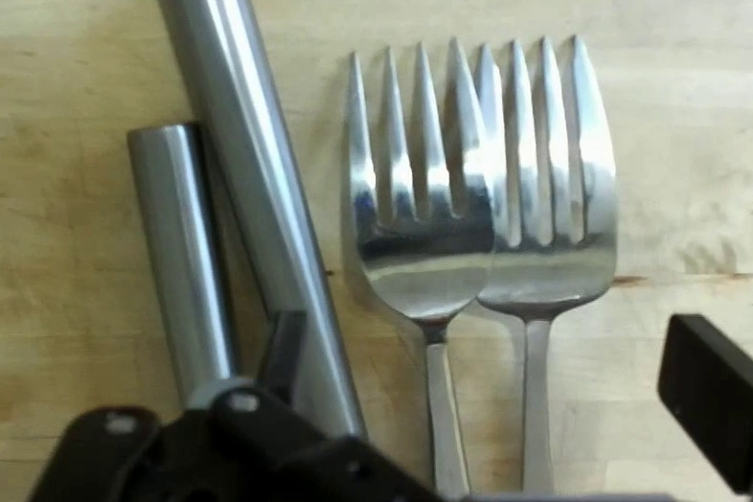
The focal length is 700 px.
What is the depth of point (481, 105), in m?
0.203
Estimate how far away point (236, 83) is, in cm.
18.5
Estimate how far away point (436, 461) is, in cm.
24.2
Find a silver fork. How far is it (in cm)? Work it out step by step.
Position in the image: (423, 246)
Edge pixels: (361, 268), (487, 269)
Span in pixels = sqrt((487 - 361)^2 + (269 - 268)^2) = 126 px
Actual span: about 3.7 cm
Distance from the camera = focal length * actual span / span in pixels = 700 * 3.7 / 126 = 20.6 cm
